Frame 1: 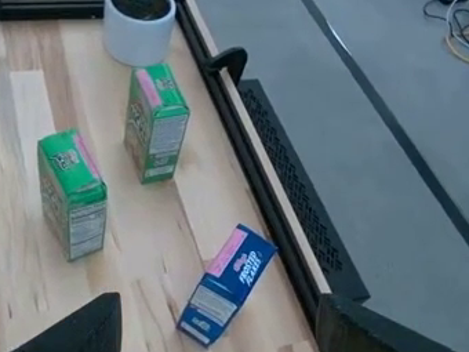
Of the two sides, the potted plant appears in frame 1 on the left.
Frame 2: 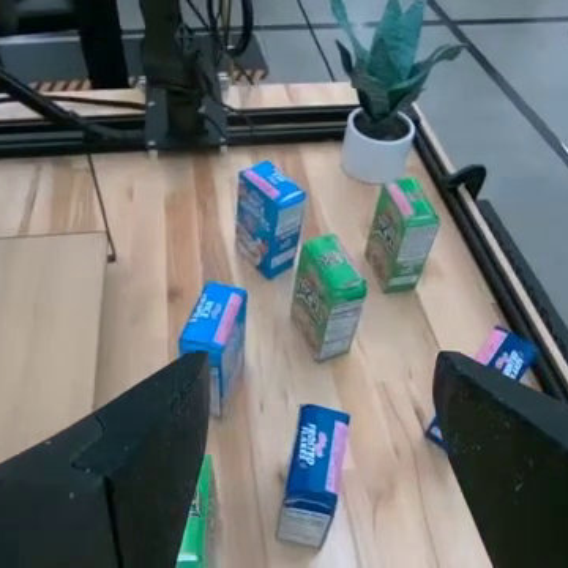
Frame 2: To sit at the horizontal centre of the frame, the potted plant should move left.
